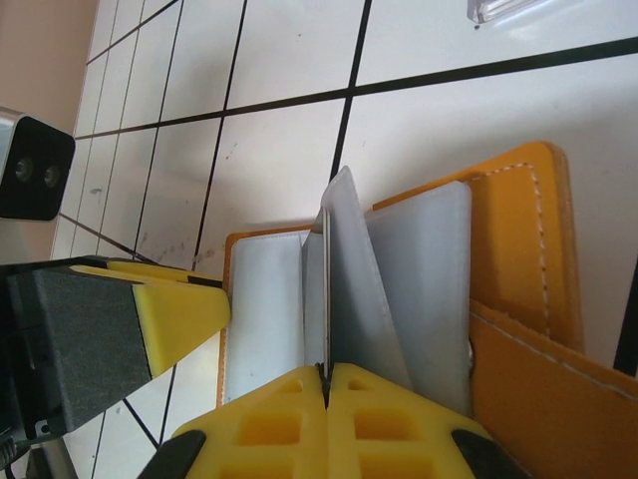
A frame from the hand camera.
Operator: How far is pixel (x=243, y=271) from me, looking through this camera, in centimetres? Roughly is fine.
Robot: Approximately 17 cm.
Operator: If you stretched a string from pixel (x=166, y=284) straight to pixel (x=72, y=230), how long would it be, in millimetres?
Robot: Approximately 384 mm.
